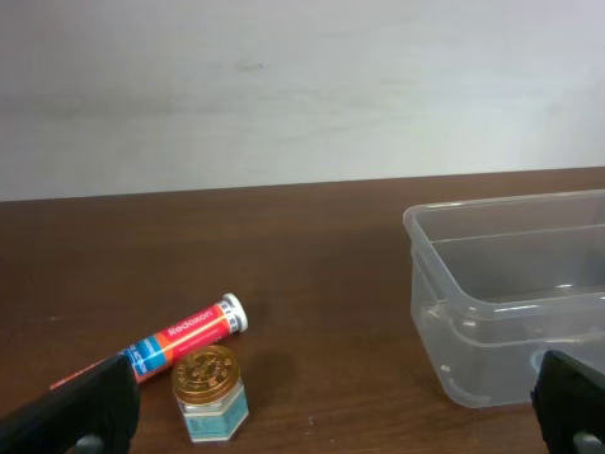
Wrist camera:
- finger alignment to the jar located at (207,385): left by 7.8 cm, down by 11.8 cm
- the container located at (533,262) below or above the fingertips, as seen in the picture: above
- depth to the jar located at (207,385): 24.3 cm
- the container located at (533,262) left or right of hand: right
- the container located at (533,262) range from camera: 37.0 cm
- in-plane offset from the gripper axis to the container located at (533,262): right by 17.3 cm, down by 11.7 cm
